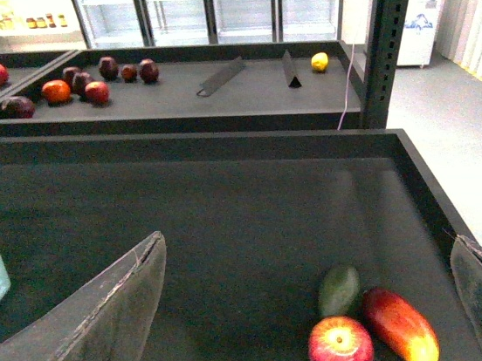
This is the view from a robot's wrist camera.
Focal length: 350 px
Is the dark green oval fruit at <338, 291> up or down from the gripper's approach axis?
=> Down
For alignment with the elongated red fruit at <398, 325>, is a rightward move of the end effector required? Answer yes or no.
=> Yes
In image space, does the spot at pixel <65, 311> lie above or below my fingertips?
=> Below
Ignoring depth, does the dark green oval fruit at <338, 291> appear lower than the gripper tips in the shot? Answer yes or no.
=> Yes
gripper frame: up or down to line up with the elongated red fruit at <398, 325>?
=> Down
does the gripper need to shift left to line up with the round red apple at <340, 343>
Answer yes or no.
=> No
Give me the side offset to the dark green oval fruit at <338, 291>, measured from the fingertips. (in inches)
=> 3.0in right
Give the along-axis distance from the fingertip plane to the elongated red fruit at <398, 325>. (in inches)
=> 8.4in
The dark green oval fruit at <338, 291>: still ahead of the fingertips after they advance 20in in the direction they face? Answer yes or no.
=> No
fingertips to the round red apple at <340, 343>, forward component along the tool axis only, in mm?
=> 180mm
